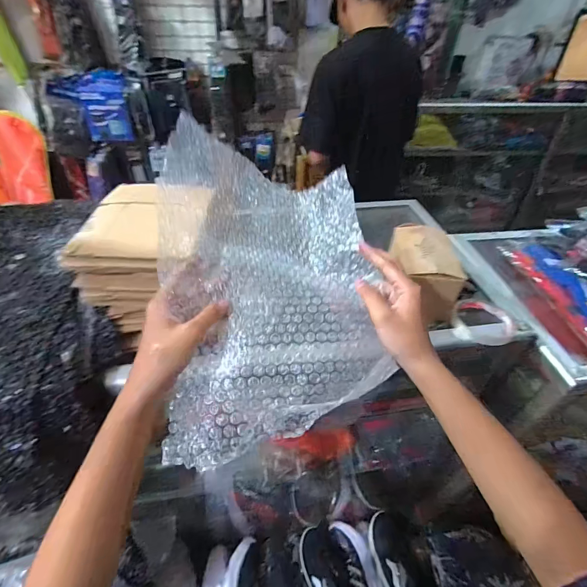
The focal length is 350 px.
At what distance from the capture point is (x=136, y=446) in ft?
1.003

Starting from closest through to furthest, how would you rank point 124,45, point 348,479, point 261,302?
point 261,302 < point 348,479 < point 124,45

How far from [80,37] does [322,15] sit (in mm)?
1086

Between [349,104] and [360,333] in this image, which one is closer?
[360,333]

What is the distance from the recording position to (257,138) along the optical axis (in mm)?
1847

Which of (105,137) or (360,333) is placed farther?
(105,137)

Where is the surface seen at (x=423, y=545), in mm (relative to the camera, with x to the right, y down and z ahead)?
(344, 670, 918)

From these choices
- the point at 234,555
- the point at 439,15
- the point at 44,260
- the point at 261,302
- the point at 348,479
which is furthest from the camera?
the point at 439,15

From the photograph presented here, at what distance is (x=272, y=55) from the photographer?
1512mm

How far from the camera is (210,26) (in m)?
1.610

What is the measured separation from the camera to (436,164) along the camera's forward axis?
83.93 inches

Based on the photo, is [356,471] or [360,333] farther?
[356,471]

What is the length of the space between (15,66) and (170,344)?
198.7cm

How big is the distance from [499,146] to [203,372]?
219.0cm

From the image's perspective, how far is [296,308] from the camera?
36.4 cm

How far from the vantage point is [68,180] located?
1.722 metres

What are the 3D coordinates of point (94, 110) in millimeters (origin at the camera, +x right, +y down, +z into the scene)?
(-871, -802, 1517)

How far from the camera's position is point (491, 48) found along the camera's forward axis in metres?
1.869

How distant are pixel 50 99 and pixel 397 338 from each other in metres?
1.912

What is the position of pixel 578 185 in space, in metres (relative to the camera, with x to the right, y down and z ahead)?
(1.723, -0.655, 2.091)

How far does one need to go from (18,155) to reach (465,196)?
2388 mm

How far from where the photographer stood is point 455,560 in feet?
2.877

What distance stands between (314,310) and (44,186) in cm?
183.1
